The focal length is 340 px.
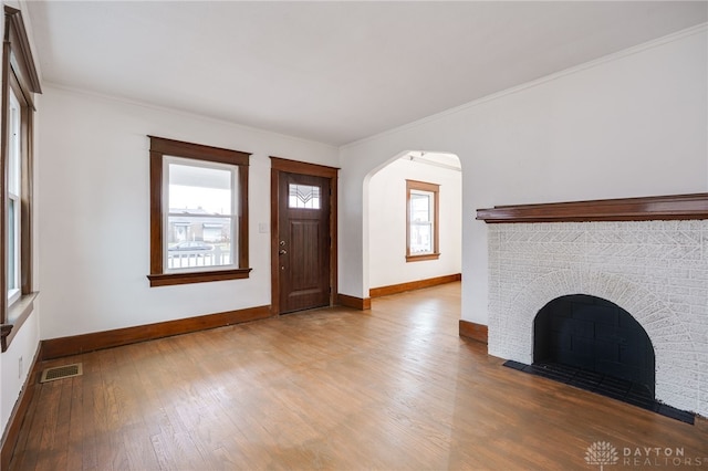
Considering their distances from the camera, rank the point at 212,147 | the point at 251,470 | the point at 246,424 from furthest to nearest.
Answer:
the point at 212,147 → the point at 246,424 → the point at 251,470

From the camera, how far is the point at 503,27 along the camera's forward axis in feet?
7.70

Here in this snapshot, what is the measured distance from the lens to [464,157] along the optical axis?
3.83 metres

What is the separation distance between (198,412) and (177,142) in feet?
9.97

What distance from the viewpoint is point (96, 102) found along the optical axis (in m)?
3.48

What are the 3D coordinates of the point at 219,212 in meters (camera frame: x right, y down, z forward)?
(-1.74, -0.29, 4.34)

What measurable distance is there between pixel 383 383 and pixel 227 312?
2.52 m

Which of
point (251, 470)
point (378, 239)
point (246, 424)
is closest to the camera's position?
point (251, 470)

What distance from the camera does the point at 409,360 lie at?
125 inches

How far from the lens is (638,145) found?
264 cm

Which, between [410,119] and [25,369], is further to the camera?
[410,119]

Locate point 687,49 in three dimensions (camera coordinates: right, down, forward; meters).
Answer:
(2.41, -1.35, 2.42)

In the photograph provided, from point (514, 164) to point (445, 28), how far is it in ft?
5.28

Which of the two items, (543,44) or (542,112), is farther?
(542,112)

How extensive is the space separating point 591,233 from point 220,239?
158 inches

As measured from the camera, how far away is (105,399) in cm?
246

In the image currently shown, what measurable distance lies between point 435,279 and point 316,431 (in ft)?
18.7

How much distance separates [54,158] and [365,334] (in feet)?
12.1

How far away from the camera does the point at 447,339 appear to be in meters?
3.78

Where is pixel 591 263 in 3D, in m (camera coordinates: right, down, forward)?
(1.92, 0.23, 2.71)

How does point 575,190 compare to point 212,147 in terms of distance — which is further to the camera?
point 212,147

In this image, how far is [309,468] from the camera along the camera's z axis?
1743 mm

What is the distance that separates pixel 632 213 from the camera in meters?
2.43
